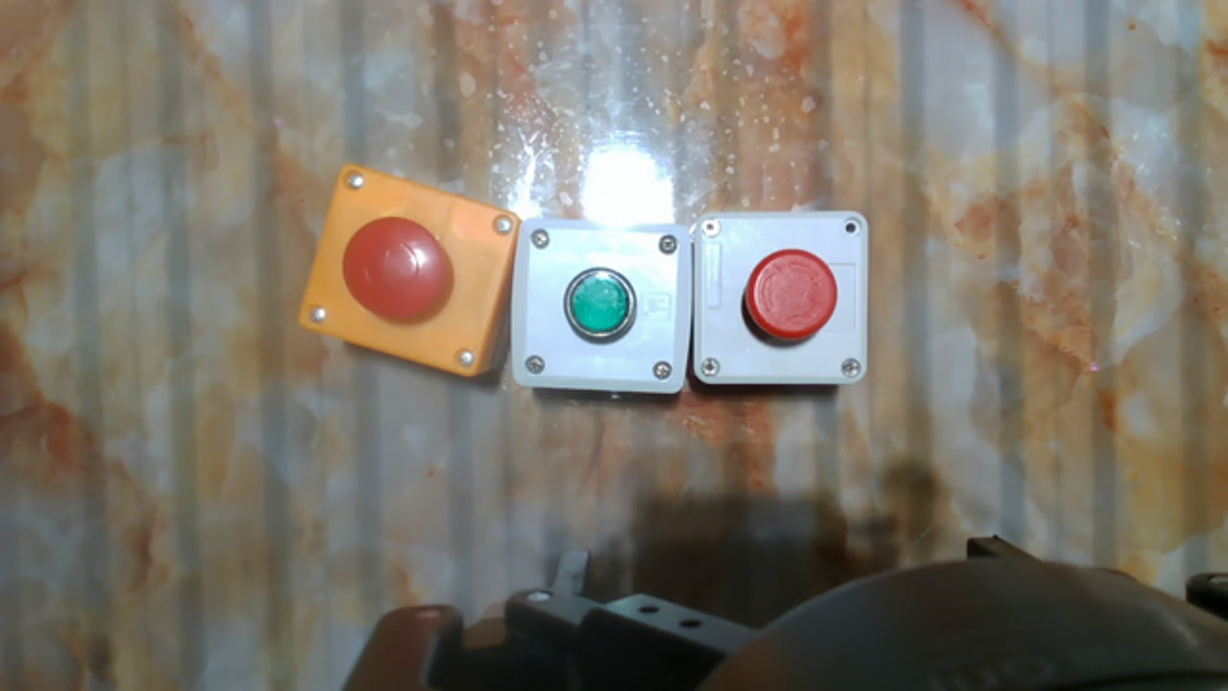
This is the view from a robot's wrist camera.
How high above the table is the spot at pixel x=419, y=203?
6.5 centimeters

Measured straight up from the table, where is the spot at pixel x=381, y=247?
8.7 centimeters

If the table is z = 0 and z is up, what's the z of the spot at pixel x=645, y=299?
7.3 centimeters

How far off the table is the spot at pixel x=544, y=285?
7.3 centimeters

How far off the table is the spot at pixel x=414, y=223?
8.1 centimeters

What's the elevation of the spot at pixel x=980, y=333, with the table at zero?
0.0 centimeters

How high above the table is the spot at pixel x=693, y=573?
0.0 centimeters

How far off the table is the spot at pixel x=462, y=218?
6.5 centimeters

